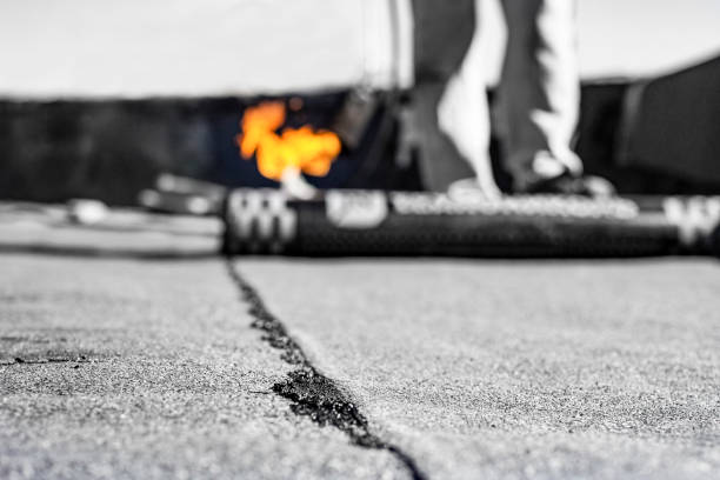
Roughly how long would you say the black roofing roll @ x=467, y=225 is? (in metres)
approx. 1.03 meters
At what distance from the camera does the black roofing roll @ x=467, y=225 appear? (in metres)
approx. 2.47 meters
